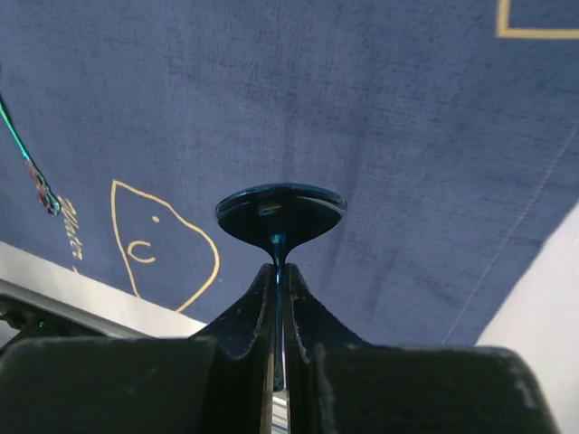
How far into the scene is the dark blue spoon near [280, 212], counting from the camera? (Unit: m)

0.12 meters.

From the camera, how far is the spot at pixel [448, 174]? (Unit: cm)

21 centimeters.

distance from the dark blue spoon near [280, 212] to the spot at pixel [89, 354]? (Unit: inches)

3 inches.

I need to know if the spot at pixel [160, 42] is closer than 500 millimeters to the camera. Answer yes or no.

Yes.

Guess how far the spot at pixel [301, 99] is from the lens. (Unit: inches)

8 inches.

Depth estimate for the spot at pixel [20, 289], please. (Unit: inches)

20 inches.

